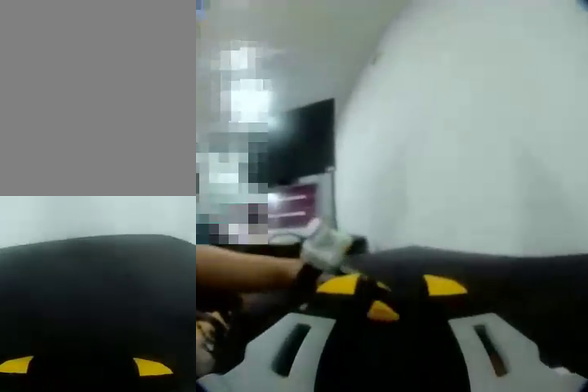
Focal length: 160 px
[INFO] the surface at x=188, y=300 depth estimate (centimeters): 21.8
[INFO] the surface at x=112, y=345 depth estimate (centimeters): 14.5
[INFO] the surface at x=143, y=229 depth estimate (centimeters): 60.1
[INFO] the surface at x=11, y=313 depth estimate (centimeters): 16.5
